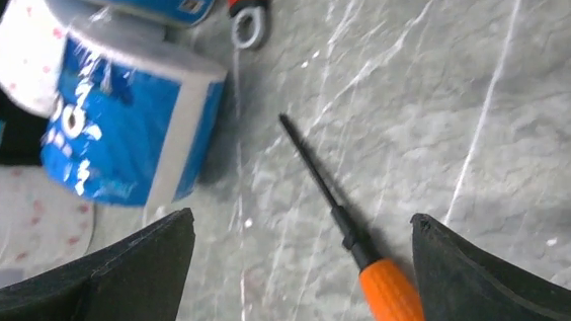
What distance lies between the white paper towel roll at pixel (x=17, y=223) and the tips of the gripper?
1) 25 centimetres 2) 41 centimetres
2
Operator question: is the screwdriver at pixel (x=390, y=293) to the gripper's left in this view?
1) No 2) Yes
1
